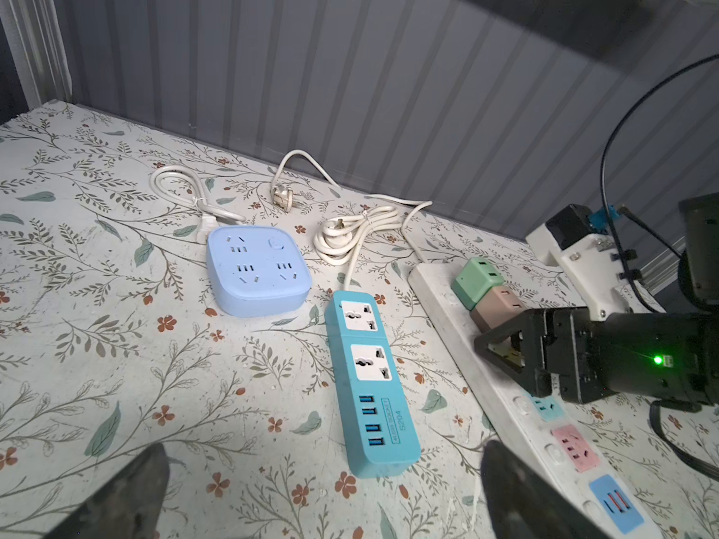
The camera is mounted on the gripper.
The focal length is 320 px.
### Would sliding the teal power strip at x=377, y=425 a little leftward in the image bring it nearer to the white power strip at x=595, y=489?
No.

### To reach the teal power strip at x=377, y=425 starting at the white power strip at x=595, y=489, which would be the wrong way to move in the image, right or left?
Right.

